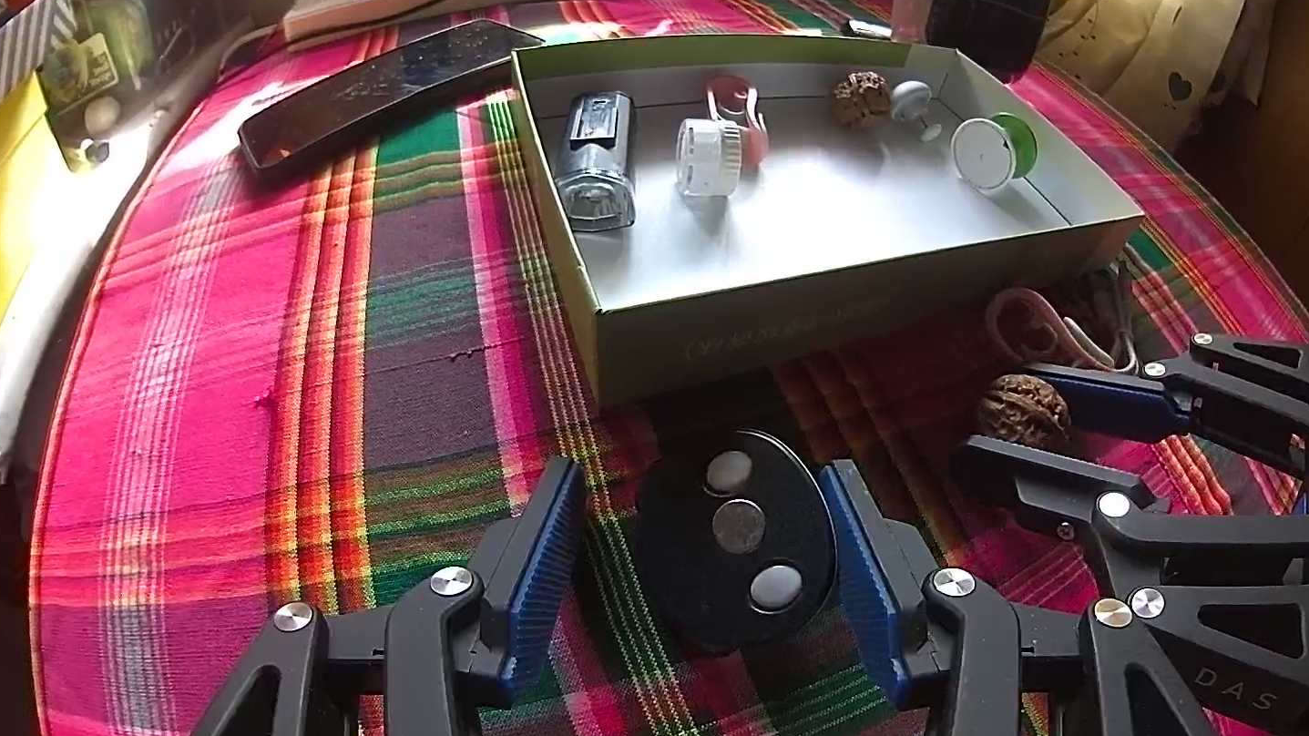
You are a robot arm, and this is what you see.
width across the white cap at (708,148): 2.2 cm
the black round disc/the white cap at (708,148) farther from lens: The white cap
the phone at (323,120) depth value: 19.7 cm
